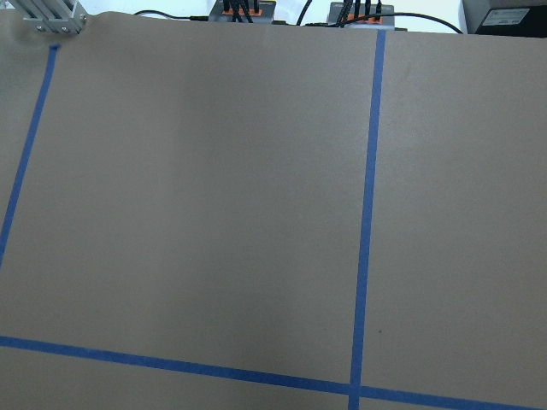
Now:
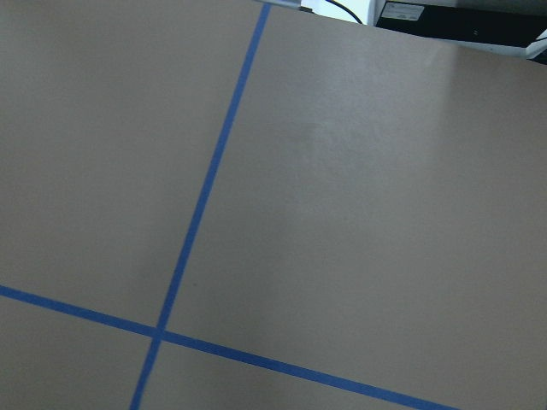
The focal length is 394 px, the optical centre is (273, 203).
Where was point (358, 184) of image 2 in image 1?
[492, 191]
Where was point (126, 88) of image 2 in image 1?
[230, 124]
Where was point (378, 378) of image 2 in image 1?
out of view
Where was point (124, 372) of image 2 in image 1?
out of view
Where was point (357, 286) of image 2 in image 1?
[515, 299]
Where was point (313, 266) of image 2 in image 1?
[462, 283]
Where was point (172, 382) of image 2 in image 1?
out of view
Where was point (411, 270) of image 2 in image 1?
out of view
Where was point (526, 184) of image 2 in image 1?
out of view
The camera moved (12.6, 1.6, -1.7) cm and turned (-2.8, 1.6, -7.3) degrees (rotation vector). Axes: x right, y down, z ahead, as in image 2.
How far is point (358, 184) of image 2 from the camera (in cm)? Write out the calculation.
Match in image 1: (492, 191)
Lens distortion: small
With the camera's turn undone = (492, 191) rotated by (2.8, -1.6, 7.3) degrees = (479, 199)
Parallax in x = 479 − 358 = 121 px
Pixels from centre = 479 − 273 = 206 px
Depth = (focal length × move right − pixels from centre × move ahead) / parallax = (394 × 12.6 − 206 × (-1.7)) / 121 = (4964.4 − (-350.2)) / 121 = 5314.6 / 121 = 43.9 cm
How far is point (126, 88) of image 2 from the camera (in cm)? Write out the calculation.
Match in image 1: (230, 124)
Lens distortion: small
With the camera's turn undone = (230, 124) rotated by (2.8, -1.6, 7.3) degrees = (230, 98)
Parallax in x = 230 − 126 = 104 px
Pixels from centre = 230 − 273 = -43 px
Depth = (focal length × move right − pixels from centre × move ahead) / parallax = (394 × 12.6 − (-43) × (-1.7)) / 104 = (4964.4 − 73.1) / 104 = 4891.3 / 104 = 47.0 cm
